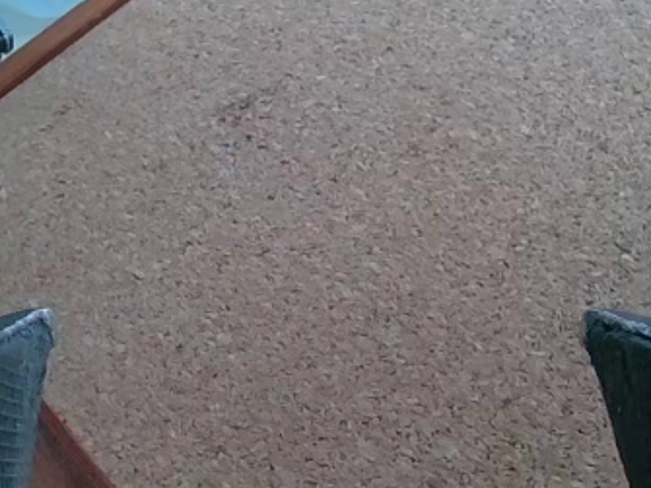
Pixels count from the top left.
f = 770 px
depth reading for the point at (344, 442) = 0.174 metres
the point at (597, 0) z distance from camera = 0.248 metres
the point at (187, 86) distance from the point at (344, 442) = 0.149 metres
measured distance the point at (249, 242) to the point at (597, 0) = 0.134 metres
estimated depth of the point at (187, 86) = 0.269 metres
